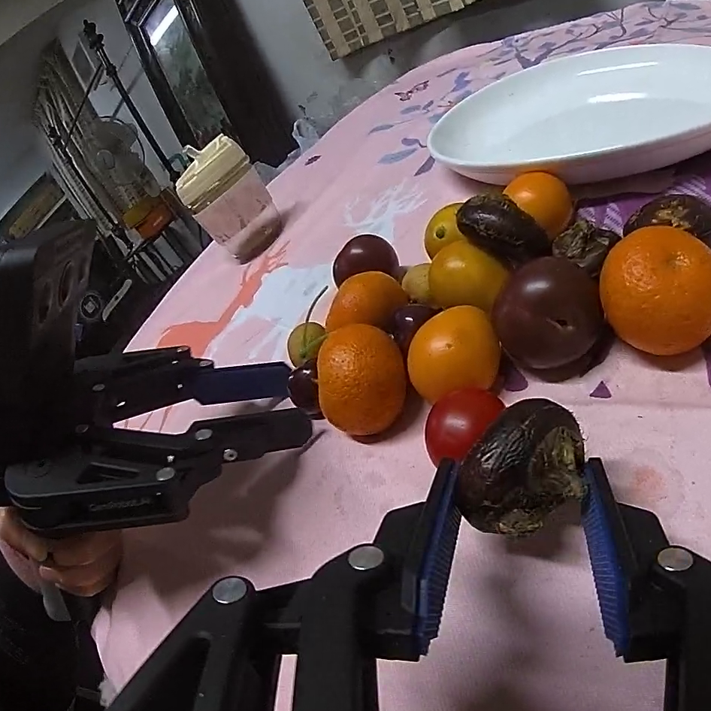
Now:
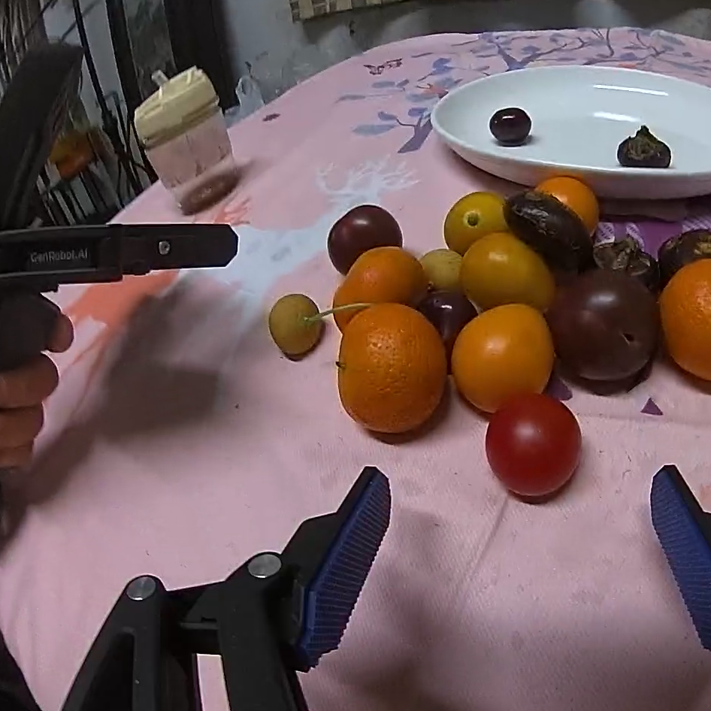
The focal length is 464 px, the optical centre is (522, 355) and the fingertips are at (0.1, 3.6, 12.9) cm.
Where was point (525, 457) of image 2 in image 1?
[448, 447]
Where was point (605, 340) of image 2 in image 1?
[534, 328]
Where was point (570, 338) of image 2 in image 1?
[505, 331]
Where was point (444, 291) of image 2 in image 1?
[420, 303]
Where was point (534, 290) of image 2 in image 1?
[486, 289]
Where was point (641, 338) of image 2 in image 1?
[576, 321]
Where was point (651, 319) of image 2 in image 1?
[592, 300]
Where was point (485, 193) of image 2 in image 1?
[453, 205]
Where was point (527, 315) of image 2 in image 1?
[465, 315]
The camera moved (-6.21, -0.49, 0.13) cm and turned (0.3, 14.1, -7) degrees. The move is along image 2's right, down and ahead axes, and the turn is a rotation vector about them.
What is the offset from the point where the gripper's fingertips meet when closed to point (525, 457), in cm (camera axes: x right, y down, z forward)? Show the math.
Same point in image 1: (448, 447)
Lens distortion: small
With the camera's turn undone = (448, 447) rotated by (-0.3, -14.1, 7) degrees = (312, 439)
Shift in x = 312 − 525 = -213 px
Pixels from centre = 312 − 522 = -210 px
Depth = (focal length × move right − pixels from centre × move ahead) ÷ shift = (464 × (-6.21) − (-210) × 0.13) ÷ (-213) = (-2881.44 − (-27.3)) ÷ (-213) = -2854.14 ÷ (-213) = 13.4 cm
Right of the camera = (x − centre x) × depth ÷ focal length = (525 − 522) × 13.4 ÷ 464 = 0.1 cm
Down from the camera = (y − centre y) × depth ÷ focal length = (457 − 355) × 13.4 ÷ 464 = 2.9 cm
From the fingertips = (right, down, depth) − fingertips = (0.1, 2.9, 13.4) − (0.1, 3.6, 12.9) = (0.0, -0.7, 0.5) cm
Between the fingers? maybe
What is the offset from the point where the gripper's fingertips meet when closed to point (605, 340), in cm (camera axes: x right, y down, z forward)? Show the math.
Same point in image 1: (534, 328)
Lens distortion: small
With the camera's turn undone = (534, 328) rotated by (-0.3, -14.1, 7) degrees = (422, 324)
Shift in x = 422 − 605 = -183 px
Pixels from centre = 422 − 522 = -100 px
Depth = (focal length × move right − pixels from centre × move ahead) ÷ shift = (464 × (-6.21) − (-100) × 0.13) ÷ (-183) = (-2881.44 − (-13)) ÷ (-183) = -2868.44 ÷ (-183) = 15.7 cm
Right of the camera = (x − centre x) × depth ÷ focal length = (605 − 522) × 15.7 ÷ 464 = 2.8 cm
Down from the camera = (y − centre y) × depth ÷ focal length = (340 − 355) × 15.7 ÷ 464 = -0.5 cm
From the fingertips = (right, down, depth) − fingertips = (2.8, -0.5, 15.7) − (0.1, 3.6, 12.9) = (2.7, -4.1, 2.8) cm
Between the fingers? no
